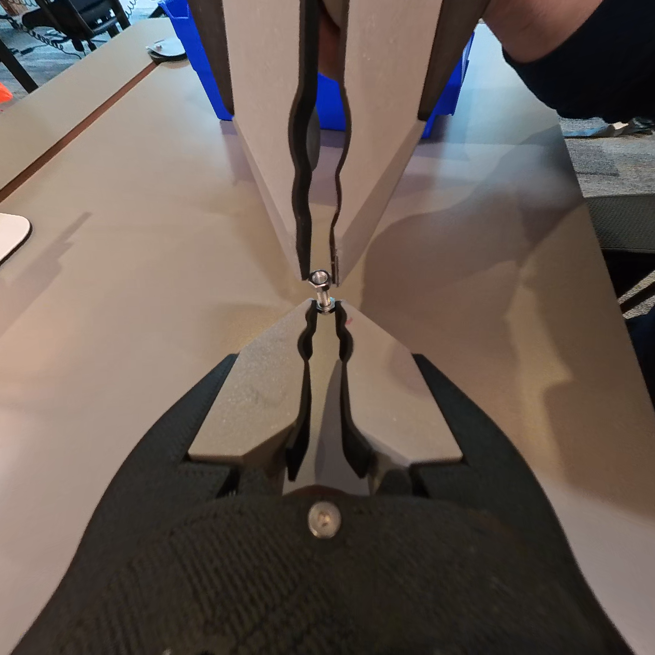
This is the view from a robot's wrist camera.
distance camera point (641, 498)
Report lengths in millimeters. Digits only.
137
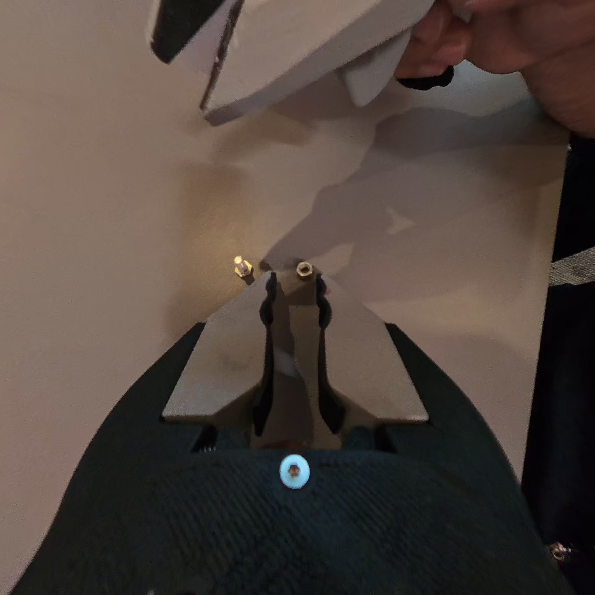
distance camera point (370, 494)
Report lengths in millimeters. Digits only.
47
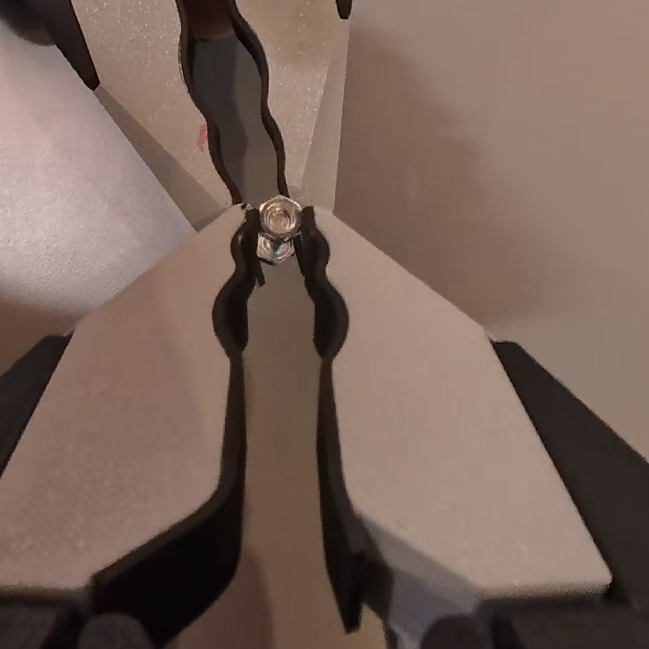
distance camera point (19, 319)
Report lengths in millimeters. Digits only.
241
